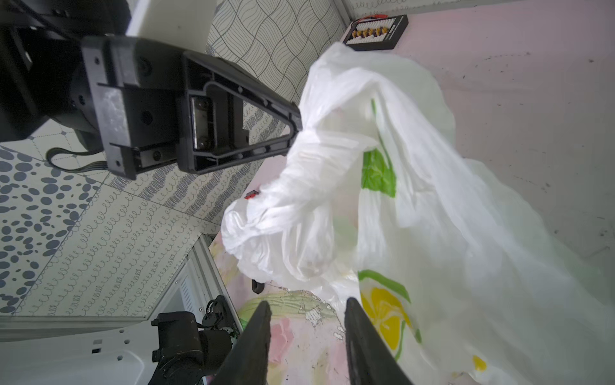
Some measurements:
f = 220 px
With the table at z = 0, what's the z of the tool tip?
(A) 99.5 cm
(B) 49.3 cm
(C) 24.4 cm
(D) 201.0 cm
C
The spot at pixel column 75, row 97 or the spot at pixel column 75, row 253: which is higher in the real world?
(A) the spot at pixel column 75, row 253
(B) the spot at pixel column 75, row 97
B
